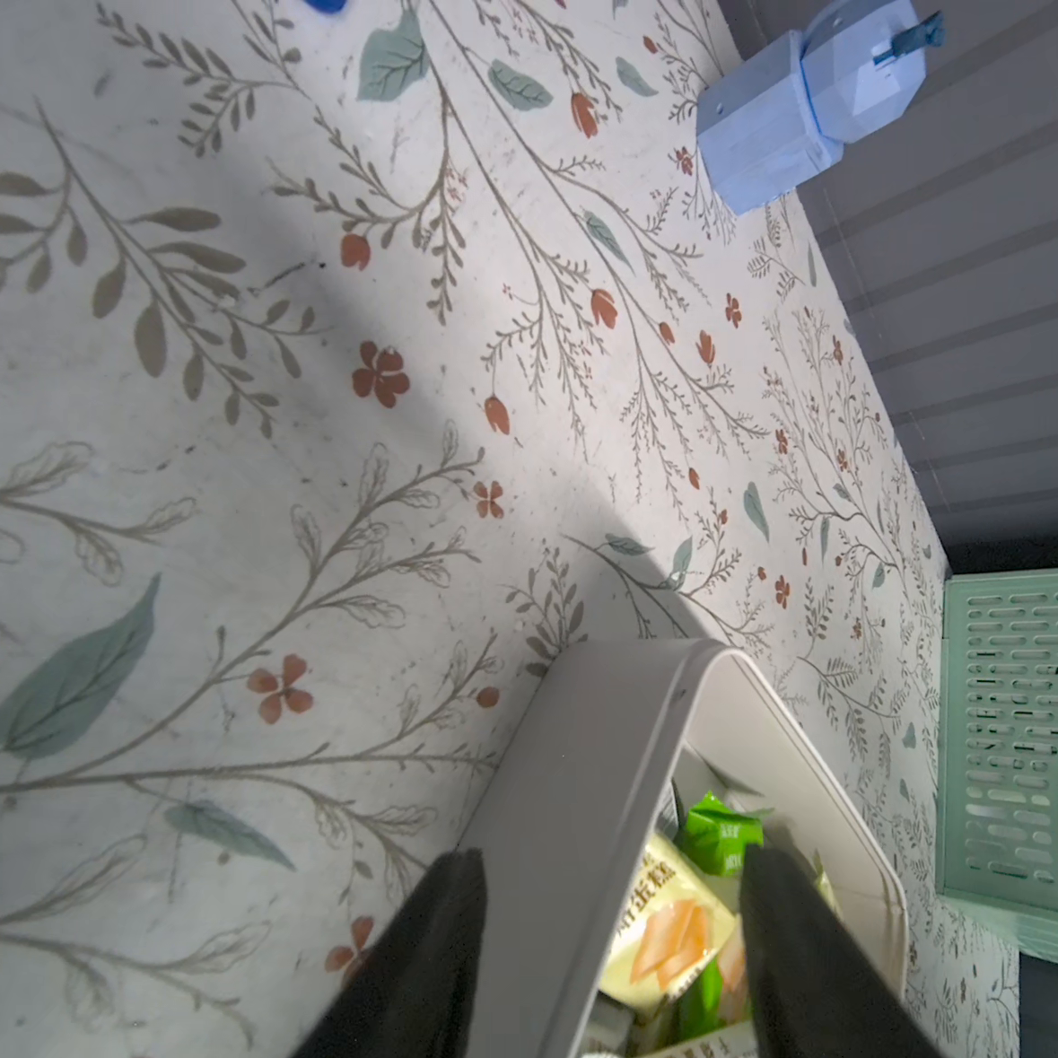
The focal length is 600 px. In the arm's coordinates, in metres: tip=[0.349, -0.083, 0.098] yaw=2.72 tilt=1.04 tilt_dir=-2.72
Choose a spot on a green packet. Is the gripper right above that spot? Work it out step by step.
Green packet: at (716, 835)
Going straight down, the gripper lands at: (354, 813)
Gap right in the picture ≈ 0.127 m
Gap up in the picture ≈ -0.021 m
Picture right, in the arm's axes = (cos(yaw), sin(yaw)) = (cos(2.72), sin(2.72)) = (-0.912, 0.409)
Picture up, in the arm's axes = (-sin(yaw), cos(yaw)) = (-0.409, -0.912)
Move = gap right × picture right + gap up × picture up = 0.127 × (-0.912, 0.409) + (-0.021) × (-0.409, -0.912) = (-0.107, 0.071) m
Target = tip + move = (0.349, -0.083) + (-0.107, 0.071) = (0.242, -0.012) m
Distance to move = √((-0.107)² + 0.071²) = 0.128 m
Lined up (within 0.02 m)? 0.128 ≥ 0.02, so no
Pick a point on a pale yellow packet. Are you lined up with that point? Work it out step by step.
Pale yellow packet: at (674, 925)
Going straight down, the gripper lands at: (354, 813)
Gap right in the picture ≈ 0.085 m
Gap up in the picture ≈ -0.036 m
Picture right, in the arm's axes = (cos(yaw), sin(yaw)) = (cos(2.72), sin(2.72)) = (-0.912, 0.409)
Picture up, in the arm's axes = (-sin(yaw), cos(yaw)) = (-0.409, -0.912)
Move = gap right × picture right + gap up × picture up = 0.085 × (-0.912, 0.409) + (-0.036) × (-0.409, -0.912) = (-0.063, 0.068) m
Target = tip + move = (0.349, -0.083) + (-0.063, 0.068) = (0.286, -0.015) m
Distance to move = √((-0.063)² + 0.068²) = 0.093 m
Lined up (within 0.02 m)? 0.093 ≥ 0.02, so no
